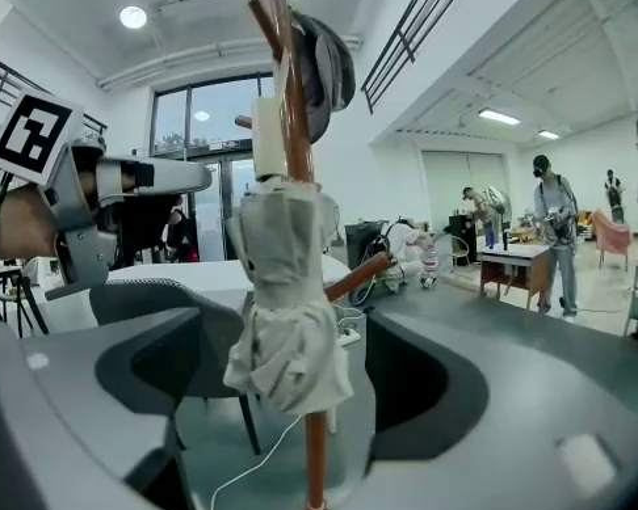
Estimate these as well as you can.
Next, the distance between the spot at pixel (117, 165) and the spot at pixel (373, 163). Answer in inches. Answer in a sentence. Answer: The 3D distance between the spot at pixel (117, 165) and the spot at pixel (373, 163) comes to 151.8 in.
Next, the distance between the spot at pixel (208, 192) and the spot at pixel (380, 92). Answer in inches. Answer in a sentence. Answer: The 3D distance between the spot at pixel (208, 192) and the spot at pixel (380, 92) comes to 144.4 in.
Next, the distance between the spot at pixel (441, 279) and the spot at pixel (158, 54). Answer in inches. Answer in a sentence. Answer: The 3D distance between the spot at pixel (441, 279) and the spot at pixel (158, 54) comes to 260.7 in.
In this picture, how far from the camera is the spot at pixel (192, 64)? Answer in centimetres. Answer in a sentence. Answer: In camera coordinates, the spot at pixel (192, 64) has a depth of 232.9 cm.
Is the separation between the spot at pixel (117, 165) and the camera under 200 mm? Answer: Yep.
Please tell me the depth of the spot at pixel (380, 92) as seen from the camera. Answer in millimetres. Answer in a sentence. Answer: The distance between the lens and the spot at pixel (380, 92) is 2751 mm.
